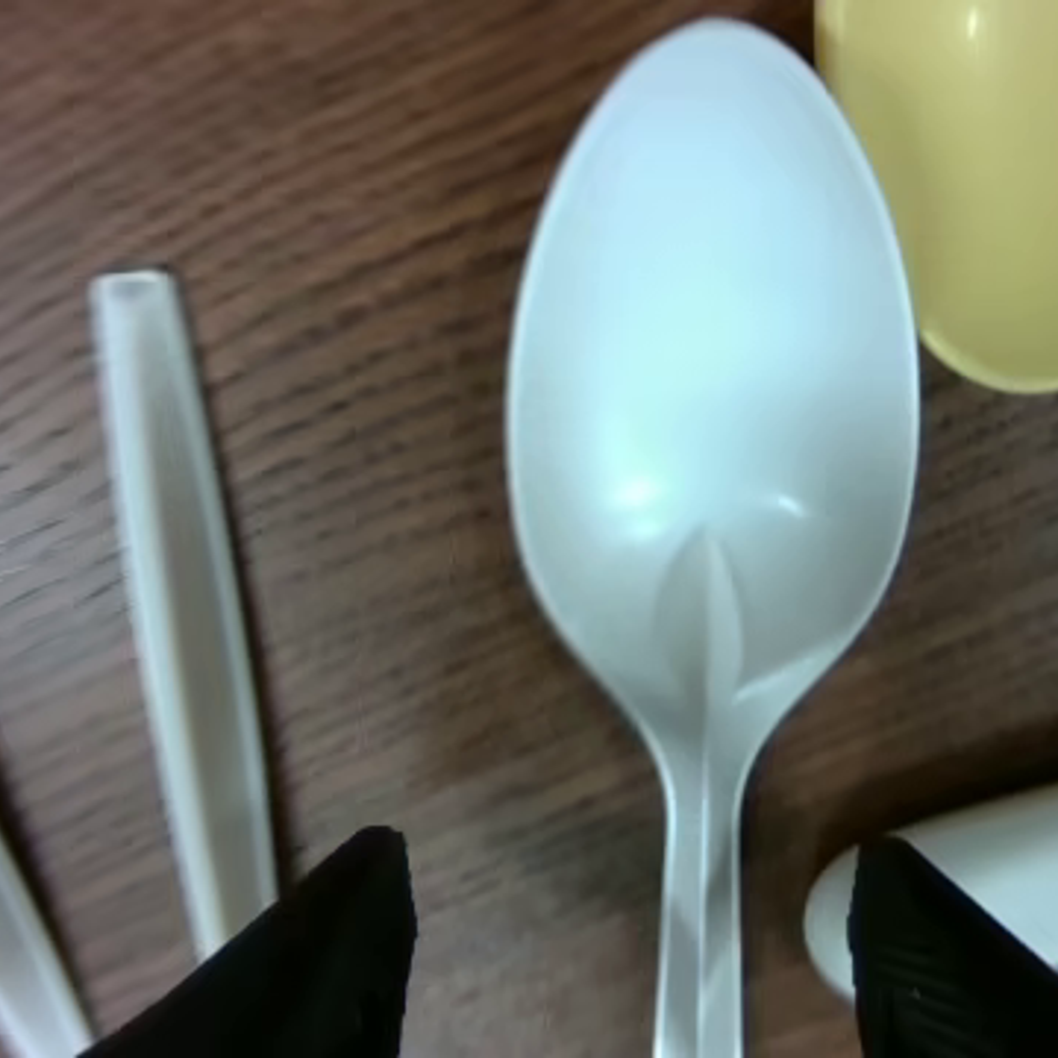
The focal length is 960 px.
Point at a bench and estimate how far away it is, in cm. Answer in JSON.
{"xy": [51, 177], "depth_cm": 9.2}
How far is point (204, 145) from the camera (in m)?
0.09
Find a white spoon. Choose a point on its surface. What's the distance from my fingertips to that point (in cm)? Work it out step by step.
Where the fingertips would meet: at (626, 876), depth ≈ 9.5 cm
White spoon: at (712, 442), depth ≈ 9.0 cm
Ahead = object depth − fingertip depth = 9.0 − 9.5 = -0.5 cm
Right of the fingertips ≈ 0.8 cm
Down from the fingertips ≈ -4.3 cm
Straight-line distance = √(ahead² + right² + down²) = √((-0.5)² + 0.8² + (-4.3)²) = 4.4 cm
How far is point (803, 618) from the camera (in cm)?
9.5
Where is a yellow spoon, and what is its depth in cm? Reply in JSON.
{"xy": [1035, 177], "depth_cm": 8.2}
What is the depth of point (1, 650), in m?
0.10
